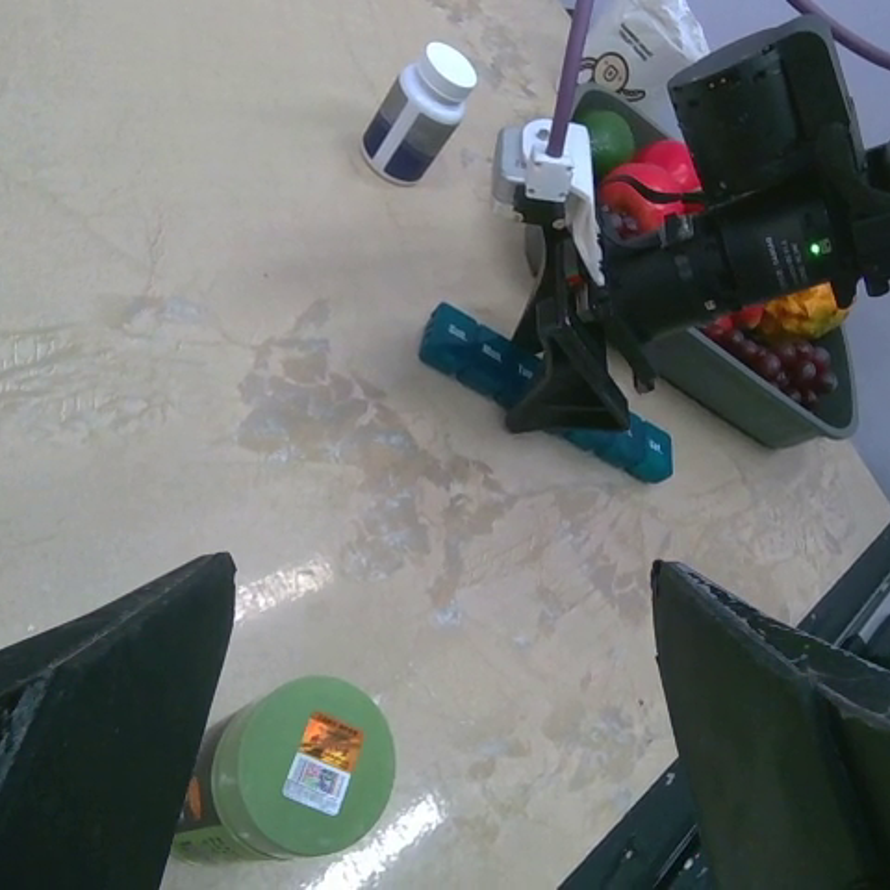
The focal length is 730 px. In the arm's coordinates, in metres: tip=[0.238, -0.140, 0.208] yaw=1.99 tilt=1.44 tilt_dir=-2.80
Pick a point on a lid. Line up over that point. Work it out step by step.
Lid: pixel (444, 65)
Going straight down, the gripper lands at: (286, 679)
Gap right in the picture ≈ 0.049 m
Gap up in the picture ≈ 0.398 m
Picture right, in the arm's axes = (cos(yaw), sin(yaw)) = (cos(1.99), sin(1.99)) = (-0.407, 0.913)
Picture up, in the arm's axes = (-sin(yaw), cos(yaw)) = (-0.913, -0.407)
Move = gap right × picture right + gap up × picture up = 0.049 × (-0.407, 0.913) + 0.398 × (-0.913, -0.407) = (-0.383, -0.117) m
Goal = tip + move = (0.238, -0.140) + (-0.383, -0.117) = (-0.145, -0.257) m
Length of the move = √((-0.383)² + (-0.117)²) = 0.400 m
Already lined up (within 0.02 m)? 0.400 ≥ 0.02, so no
